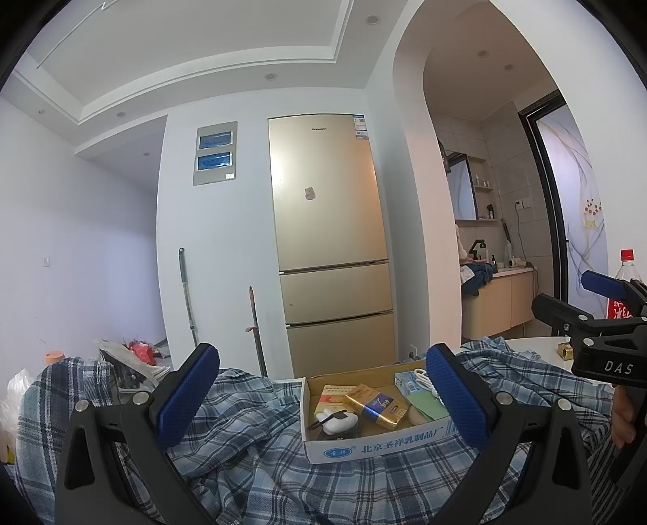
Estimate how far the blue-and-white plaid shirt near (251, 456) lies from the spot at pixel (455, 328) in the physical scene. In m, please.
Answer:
1.41 metres
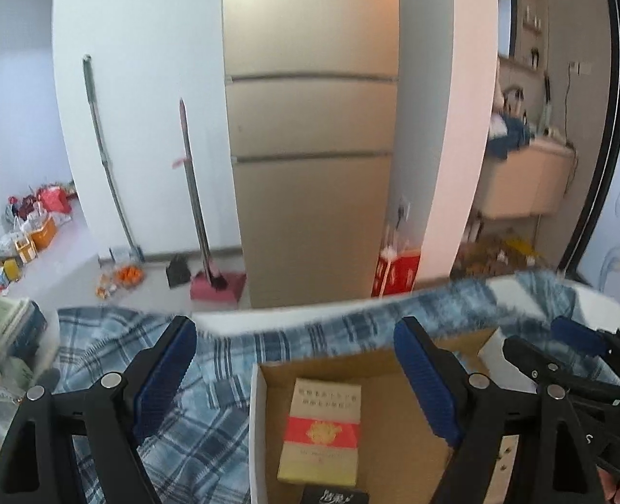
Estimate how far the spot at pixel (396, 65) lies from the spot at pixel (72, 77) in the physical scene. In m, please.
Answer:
1.42 metres
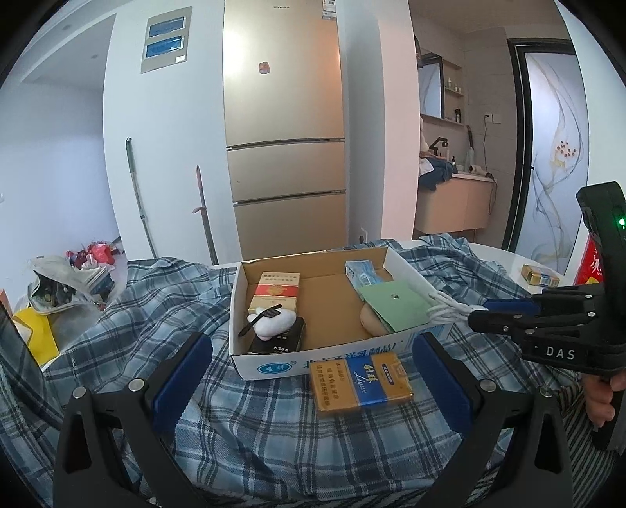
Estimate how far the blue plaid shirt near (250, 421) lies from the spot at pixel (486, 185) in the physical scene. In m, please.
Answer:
1.92 metres
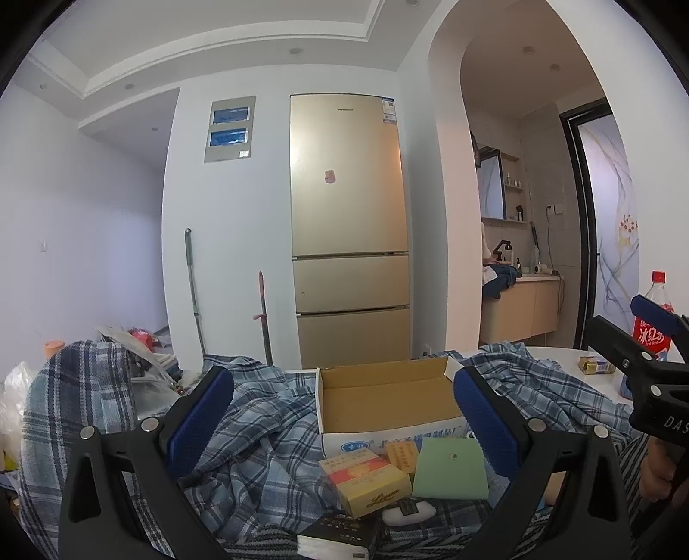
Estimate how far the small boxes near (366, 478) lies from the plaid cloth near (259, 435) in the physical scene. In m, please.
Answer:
0.15 metres
